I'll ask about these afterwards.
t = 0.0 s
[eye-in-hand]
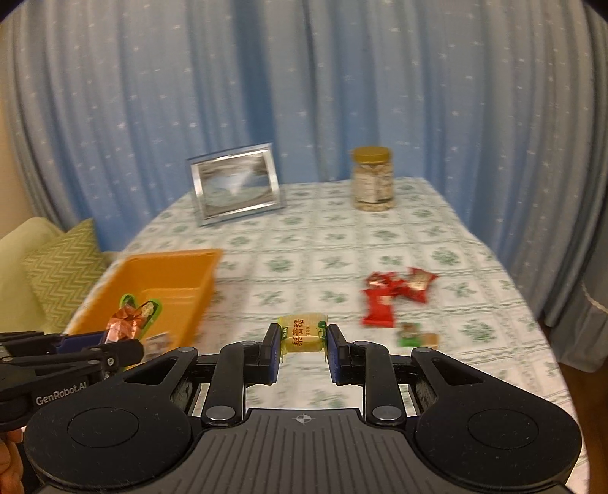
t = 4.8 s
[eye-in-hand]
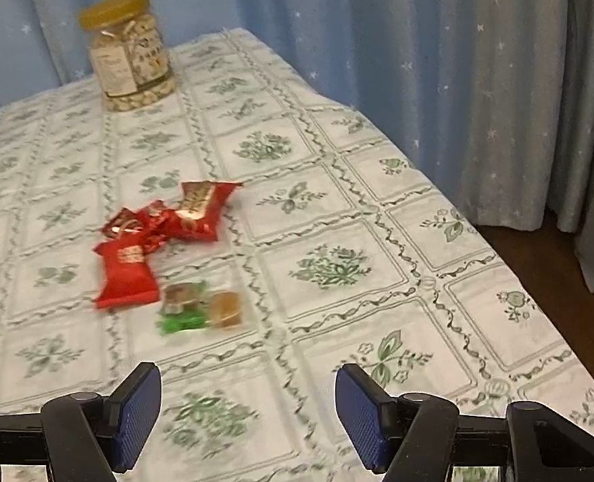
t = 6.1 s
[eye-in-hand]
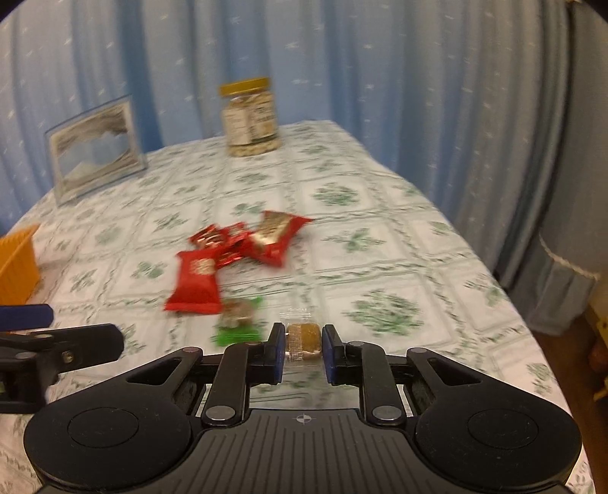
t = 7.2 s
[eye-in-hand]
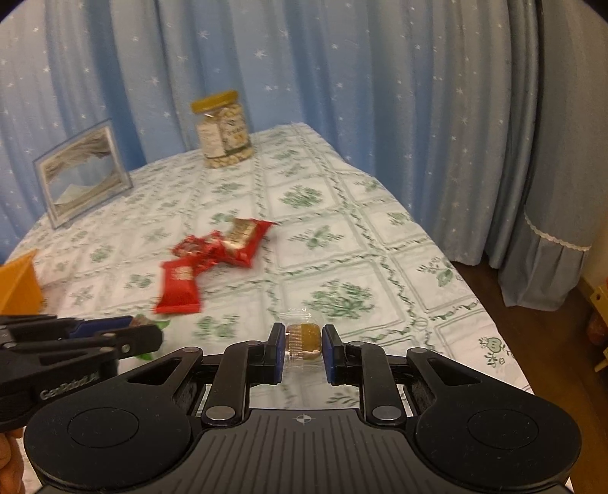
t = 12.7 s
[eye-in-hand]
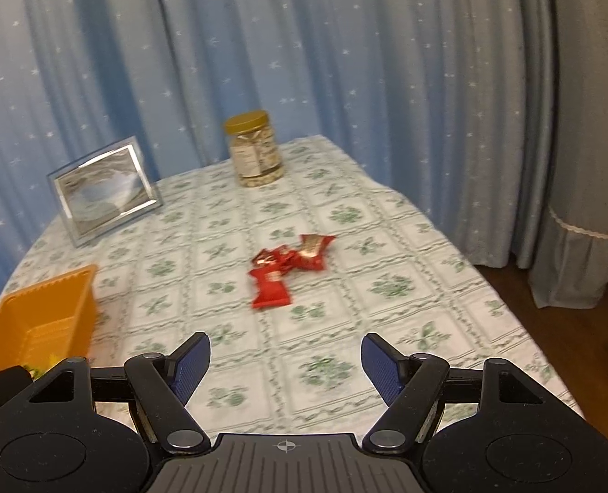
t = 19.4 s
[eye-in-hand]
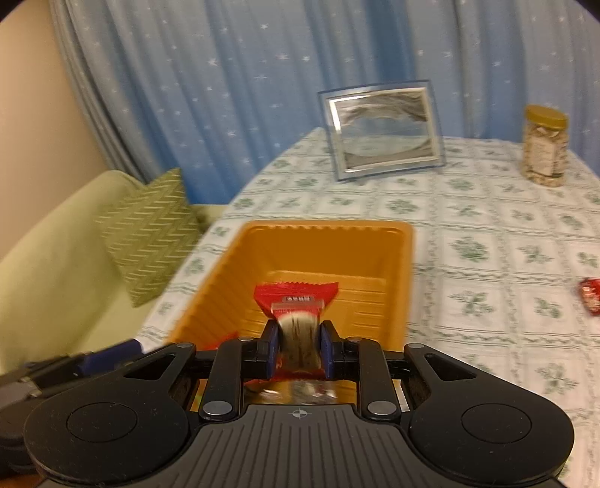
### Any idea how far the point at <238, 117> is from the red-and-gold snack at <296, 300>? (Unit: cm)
86.8 cm

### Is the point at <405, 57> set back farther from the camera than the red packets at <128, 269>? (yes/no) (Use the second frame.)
yes

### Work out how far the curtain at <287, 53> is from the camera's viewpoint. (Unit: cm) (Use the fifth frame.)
80.0 cm

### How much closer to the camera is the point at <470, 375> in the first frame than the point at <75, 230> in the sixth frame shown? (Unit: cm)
78.1 cm

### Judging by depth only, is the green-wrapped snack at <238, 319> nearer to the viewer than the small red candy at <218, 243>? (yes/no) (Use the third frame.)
yes

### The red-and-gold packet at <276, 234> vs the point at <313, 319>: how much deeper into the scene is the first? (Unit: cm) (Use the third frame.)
4.0 cm

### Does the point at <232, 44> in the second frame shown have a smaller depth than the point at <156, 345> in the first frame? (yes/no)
no

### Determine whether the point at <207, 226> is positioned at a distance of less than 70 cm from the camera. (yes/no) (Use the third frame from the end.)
yes

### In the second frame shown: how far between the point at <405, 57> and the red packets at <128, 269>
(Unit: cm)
79.0 cm

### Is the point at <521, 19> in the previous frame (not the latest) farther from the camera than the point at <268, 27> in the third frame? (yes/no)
yes

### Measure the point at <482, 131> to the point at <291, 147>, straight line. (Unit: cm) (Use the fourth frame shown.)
81.8 cm

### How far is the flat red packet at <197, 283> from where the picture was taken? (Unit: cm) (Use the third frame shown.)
20.9 cm

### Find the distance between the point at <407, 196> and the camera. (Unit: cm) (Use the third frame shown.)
31.7 cm

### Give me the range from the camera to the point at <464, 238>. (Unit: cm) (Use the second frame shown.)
34.3 cm

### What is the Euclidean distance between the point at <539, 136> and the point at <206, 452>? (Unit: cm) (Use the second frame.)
126.1 cm

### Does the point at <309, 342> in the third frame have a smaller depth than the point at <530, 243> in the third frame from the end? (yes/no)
yes

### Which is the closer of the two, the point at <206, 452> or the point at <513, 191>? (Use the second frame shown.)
the point at <206, 452>

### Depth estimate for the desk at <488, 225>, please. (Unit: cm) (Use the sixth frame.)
33.6 cm

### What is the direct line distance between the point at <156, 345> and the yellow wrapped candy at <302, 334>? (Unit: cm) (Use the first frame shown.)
30.6 cm

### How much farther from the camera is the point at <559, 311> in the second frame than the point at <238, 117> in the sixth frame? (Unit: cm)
38.5 cm

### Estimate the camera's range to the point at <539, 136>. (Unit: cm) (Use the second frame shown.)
122.2 cm

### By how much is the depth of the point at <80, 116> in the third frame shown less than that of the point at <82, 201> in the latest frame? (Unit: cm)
51.0 cm

